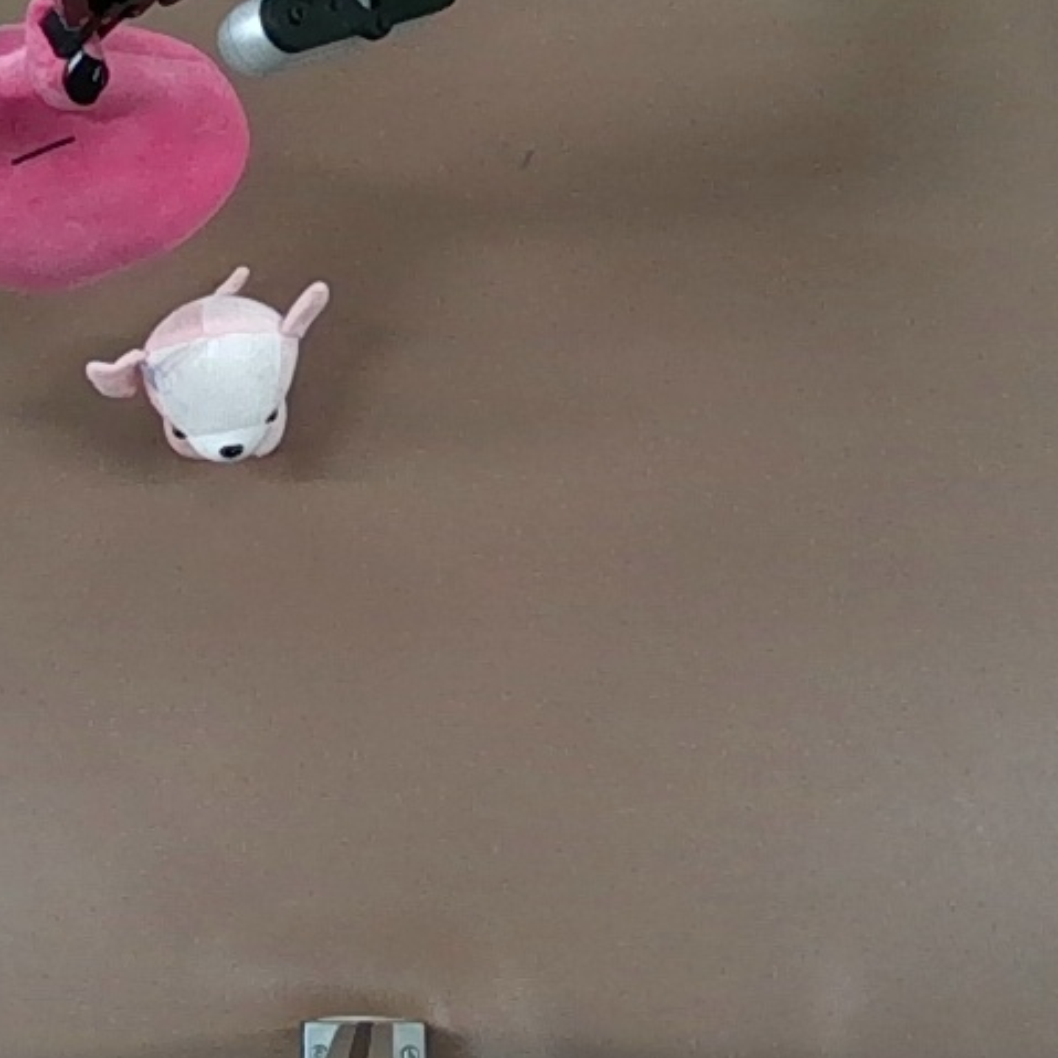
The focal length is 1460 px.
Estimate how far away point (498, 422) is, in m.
1.118
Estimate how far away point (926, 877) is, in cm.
100.0
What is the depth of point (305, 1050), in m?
0.958
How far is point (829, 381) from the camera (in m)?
1.123
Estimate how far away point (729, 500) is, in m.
1.090
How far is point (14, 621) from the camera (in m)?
1.075
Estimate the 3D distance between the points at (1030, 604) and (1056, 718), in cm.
8.2
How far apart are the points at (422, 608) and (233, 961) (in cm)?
27.3
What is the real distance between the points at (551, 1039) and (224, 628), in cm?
35.3
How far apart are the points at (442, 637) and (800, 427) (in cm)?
31.9
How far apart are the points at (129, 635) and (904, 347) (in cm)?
63.2
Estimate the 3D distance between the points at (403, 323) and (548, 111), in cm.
22.6
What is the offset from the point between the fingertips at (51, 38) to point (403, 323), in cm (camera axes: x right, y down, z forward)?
18.6, 12.9, 44.6
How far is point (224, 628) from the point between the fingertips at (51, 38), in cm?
51.0
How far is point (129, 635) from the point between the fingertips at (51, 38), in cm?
51.2
